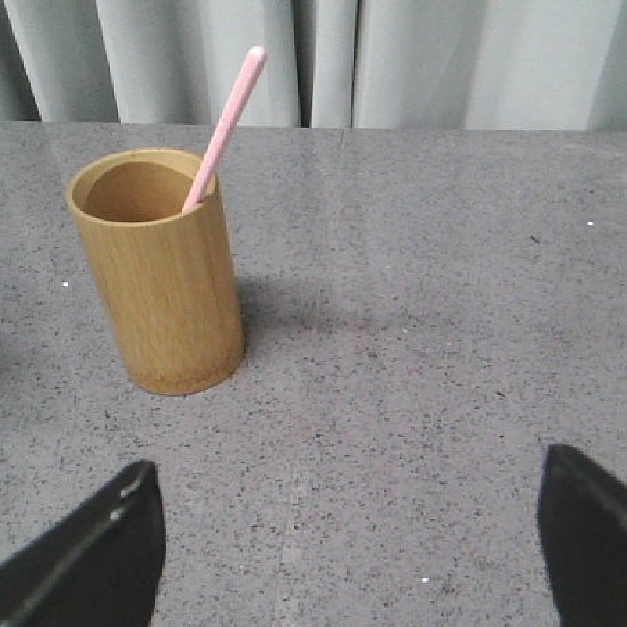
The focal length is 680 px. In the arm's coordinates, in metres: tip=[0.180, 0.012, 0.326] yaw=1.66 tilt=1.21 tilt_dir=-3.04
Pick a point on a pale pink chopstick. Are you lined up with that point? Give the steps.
Pale pink chopstick: pixel (257, 56)
Going straight down, the gripper lands: below the picture
Error right in the picture: about -0.039 m
Error up in the picture: about 0.221 m
Picture right, in the arm's axes = (cos(yaw), sin(yaw)) = (cos(1.66), sin(1.66)) = (-0.089, 0.996)
Picture up, in the arm's axes = (-sin(yaw), cos(yaw)) = (-0.996, -0.089)
Move = error right * picture right + error up * picture up = -0.039 * (-0.089, 0.996) + 0.221 * (-0.996, -0.089) = (-0.217, -0.059) m
Target = tip + move = (0.180, 0.012) + (-0.217, -0.059) = (-0.037, -0.047) m
Distance to move = sqrt((-0.217)^2 + (-0.059)^2) = 0.225 m
Lined up (within 0.02 m)? 0.225 >= 0.02, so no
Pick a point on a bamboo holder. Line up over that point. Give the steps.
Bamboo holder: pixel (161, 264)
Going straight down, the gripper lands: below the picture
Error right in the picture: about -0.105 m
Error up in the picture: about 0.217 m
Picture right, in the arm's axes = (cos(yaw), sin(yaw)) = (cos(1.66), sin(1.66)) = (-0.089, 0.996)
Picture up, in the arm's axes = (-sin(yaw), cos(yaw)) = (-0.996, -0.089)
Move = error right * picture right + error up * picture up = -0.105 * (-0.089, 0.996) + 0.217 * (-0.996, -0.089) = (-0.207, -0.124) m
Target = tip + move = (0.180, 0.012) + (-0.207, -0.124) = (-0.027, -0.112) m
Distance to move = sqrt((-0.207)^2 + (-0.124)^2) = 0.241 m
Lined up before moving (within 0.02 m)? 0.241 >= 0.02, so no
